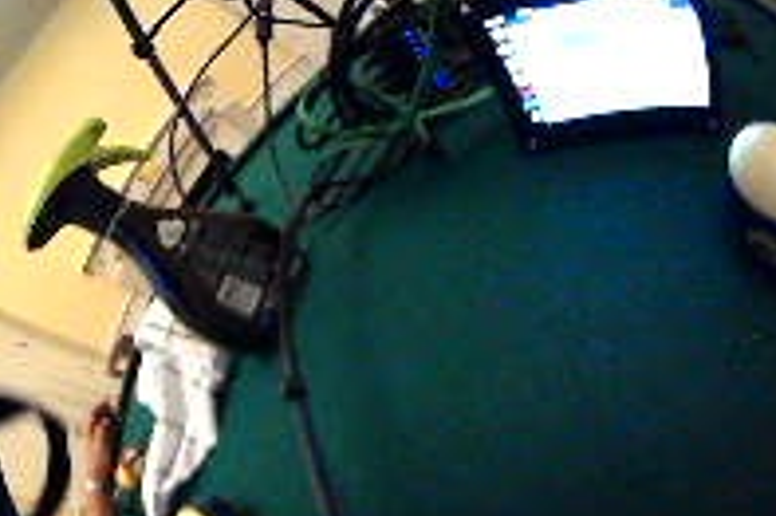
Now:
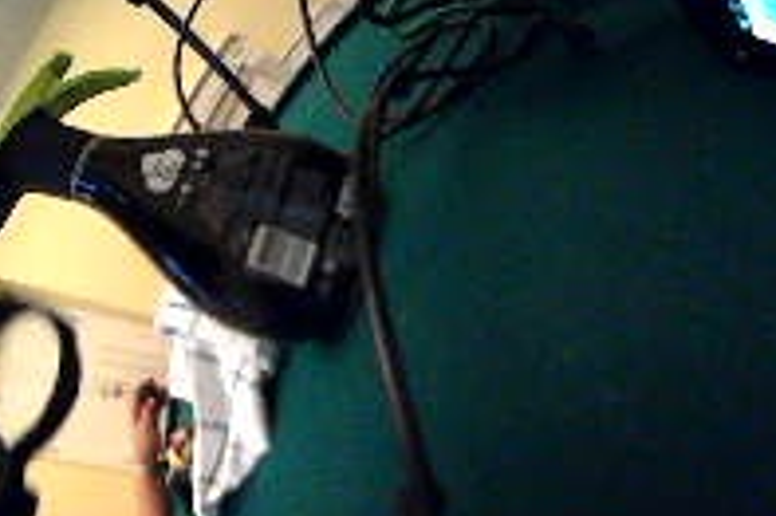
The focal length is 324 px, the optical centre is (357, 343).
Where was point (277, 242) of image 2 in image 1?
[236, 286]
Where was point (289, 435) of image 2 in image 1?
[233, 430]
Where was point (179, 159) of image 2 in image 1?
[181, 227]
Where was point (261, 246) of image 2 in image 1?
[227, 288]
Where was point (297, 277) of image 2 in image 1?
[248, 309]
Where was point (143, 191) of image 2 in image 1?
[157, 245]
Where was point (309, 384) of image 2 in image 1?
[250, 388]
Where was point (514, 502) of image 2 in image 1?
[364, 432]
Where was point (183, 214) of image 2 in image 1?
[180, 263]
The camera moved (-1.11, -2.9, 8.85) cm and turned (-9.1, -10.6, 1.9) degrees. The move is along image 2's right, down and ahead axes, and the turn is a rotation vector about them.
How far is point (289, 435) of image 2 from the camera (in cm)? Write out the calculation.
In image 1: (233, 430)
Lens distortion: too large to triangulate
Depth by eye ≈ 22.4 cm
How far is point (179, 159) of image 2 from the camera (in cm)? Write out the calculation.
In image 1: (181, 227)
Lens distortion: too large to triangulate
Depth by eye ≈ 11.7 cm
